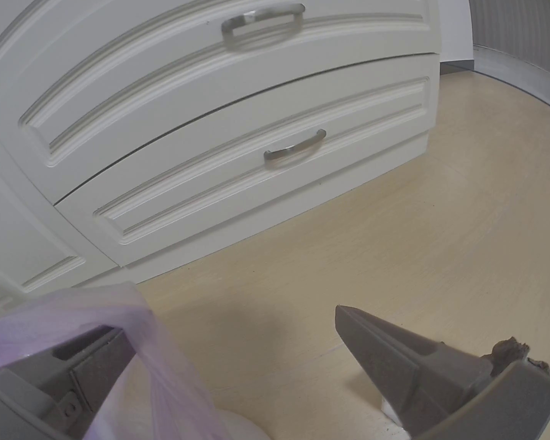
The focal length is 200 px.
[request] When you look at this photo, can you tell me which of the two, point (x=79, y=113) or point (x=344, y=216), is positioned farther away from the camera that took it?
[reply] Point (x=344, y=216).
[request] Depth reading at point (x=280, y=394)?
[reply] About 22.0 cm.
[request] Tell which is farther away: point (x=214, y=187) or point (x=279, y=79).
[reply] Point (x=214, y=187).
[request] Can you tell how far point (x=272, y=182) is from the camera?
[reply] About 33.8 cm.
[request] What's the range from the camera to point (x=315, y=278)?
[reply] About 33.3 cm.
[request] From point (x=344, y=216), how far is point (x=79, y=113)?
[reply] About 47.4 cm.
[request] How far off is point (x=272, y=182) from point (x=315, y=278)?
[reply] About 17.7 cm.
